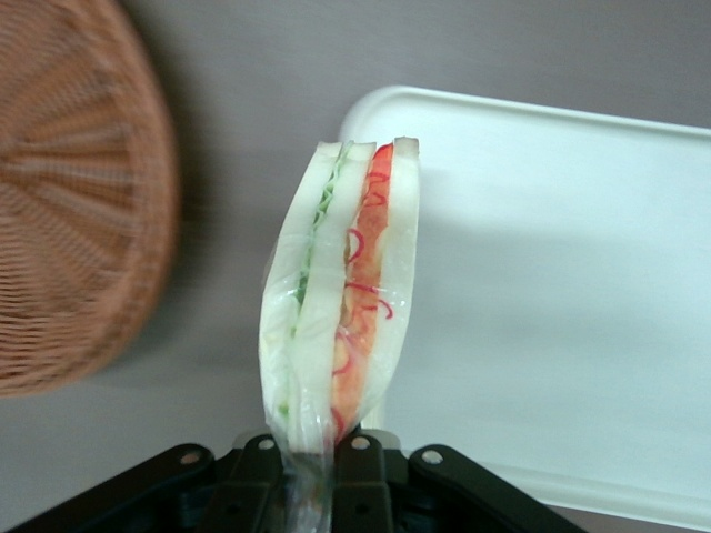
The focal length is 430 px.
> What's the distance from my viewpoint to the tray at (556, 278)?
10.8 inches.
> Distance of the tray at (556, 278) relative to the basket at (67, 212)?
12.5 inches.
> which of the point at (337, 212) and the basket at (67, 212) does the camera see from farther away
The basket at (67, 212).
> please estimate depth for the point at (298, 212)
6.6 inches.
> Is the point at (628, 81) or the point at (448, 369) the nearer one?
The point at (628, 81).
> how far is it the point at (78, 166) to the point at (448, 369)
10.8 inches.
